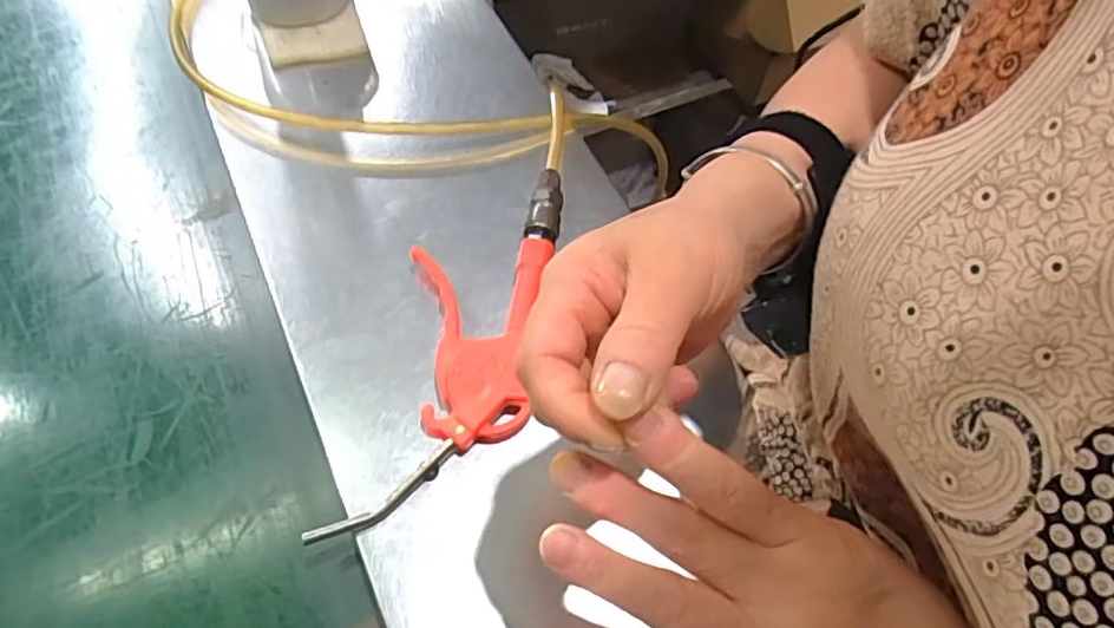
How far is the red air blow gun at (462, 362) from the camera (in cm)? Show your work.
Opposite edges: (554, 170), (304, 543)
True size ≈ 26.2 cm
Size in the image = √((554 - 304)² + (543 - 170)²) = 449 px
Focal length ≈ 680 px
Distance from the camera = focal length · true size / size in the image = 680 · 26.2 / 449 = 39.7 cm
